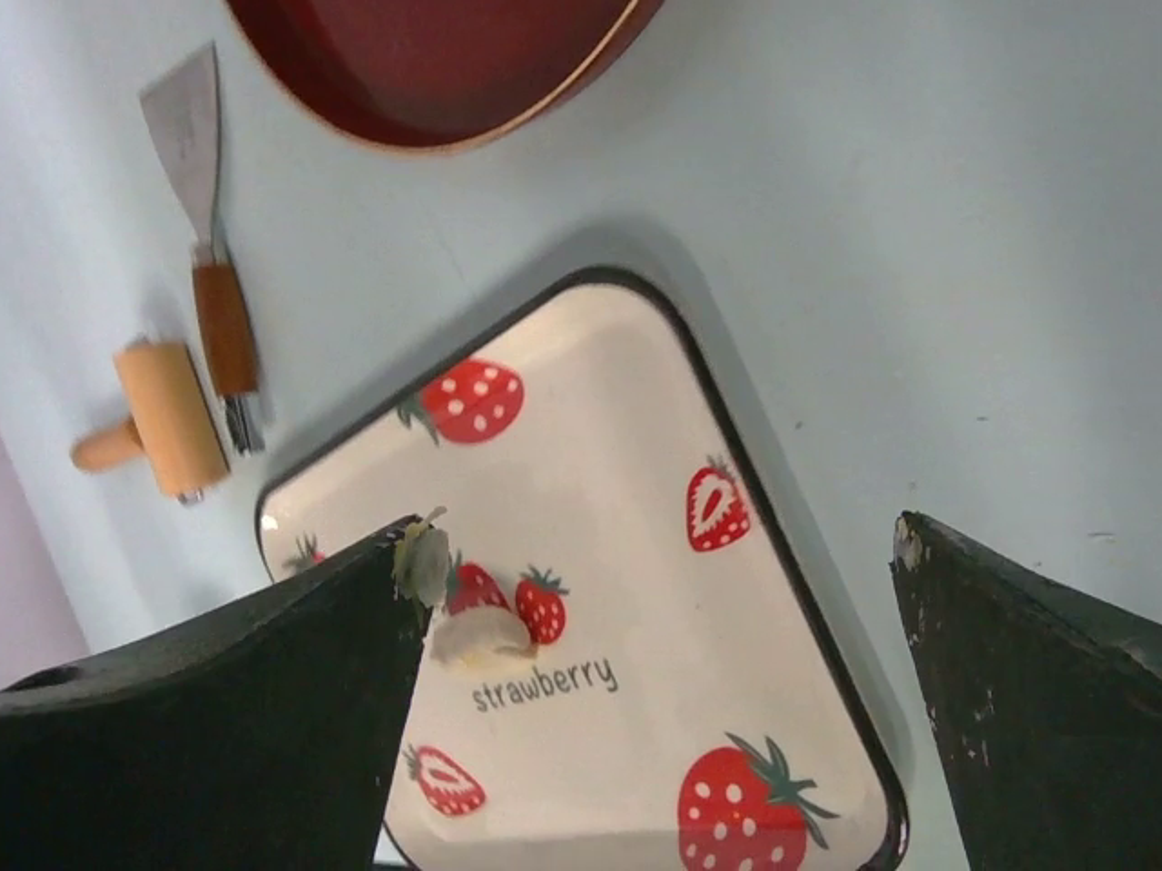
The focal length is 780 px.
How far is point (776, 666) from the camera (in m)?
0.314
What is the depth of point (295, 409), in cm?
46.1
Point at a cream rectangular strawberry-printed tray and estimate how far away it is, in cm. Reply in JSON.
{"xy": [667, 748], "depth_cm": 35.8}
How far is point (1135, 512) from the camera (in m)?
0.231
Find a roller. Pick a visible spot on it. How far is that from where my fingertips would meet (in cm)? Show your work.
Where the fingertips would meet: pixel (662, 529), depth ≈ 14.9 cm
Roller: pixel (164, 434), depth ≈ 49.1 cm
Forward = object depth - fingertip depth = 49.1 - 14.9 = 34.2 cm
Right of the fingertips ≈ -31.7 cm
Down from the fingertips ≈ -2.0 cm
Straight-line distance = √(forward² + right² + down²) = √(34.2² + (-31.7)² + (-2.0)²) = 46.7 cm
